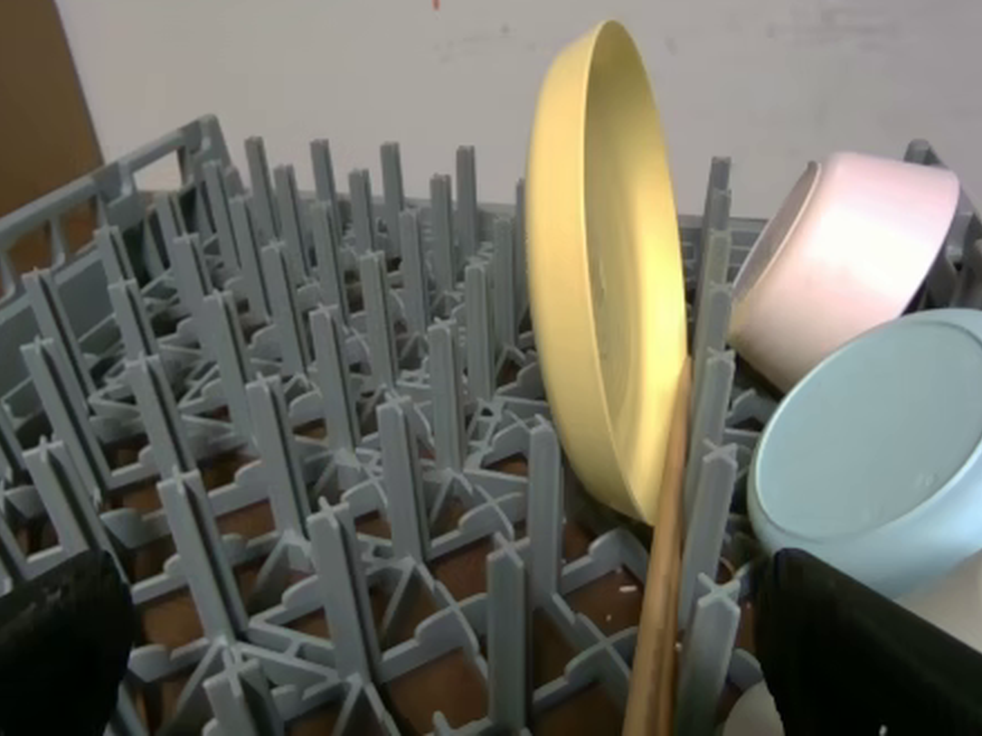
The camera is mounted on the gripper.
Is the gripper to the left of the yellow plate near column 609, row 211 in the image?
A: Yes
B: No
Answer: A
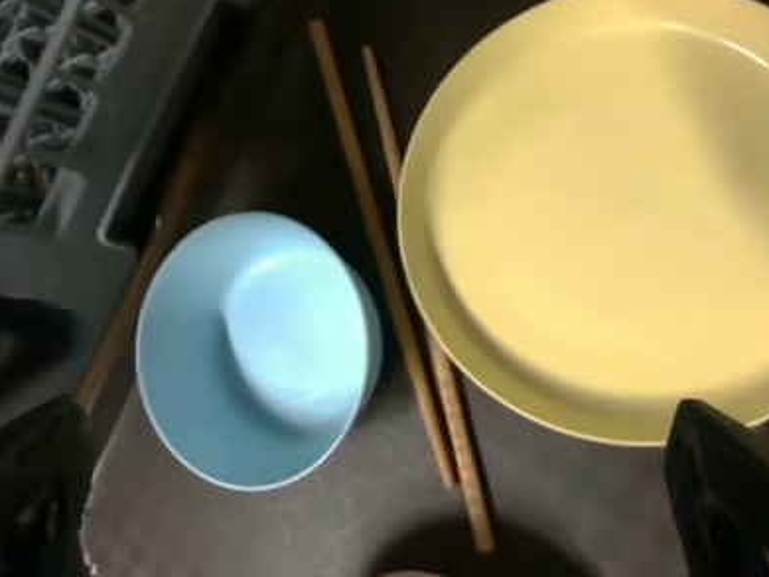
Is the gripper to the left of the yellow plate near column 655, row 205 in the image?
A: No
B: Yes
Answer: B
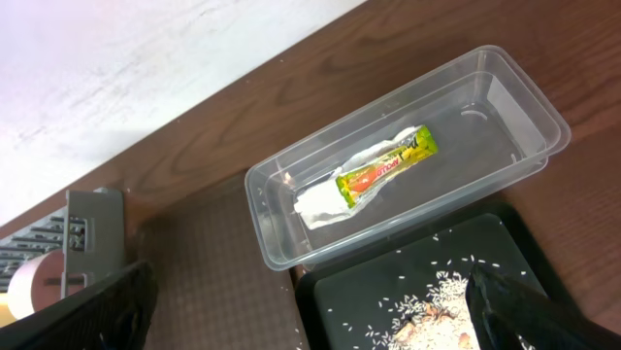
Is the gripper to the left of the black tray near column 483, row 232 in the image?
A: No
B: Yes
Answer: B
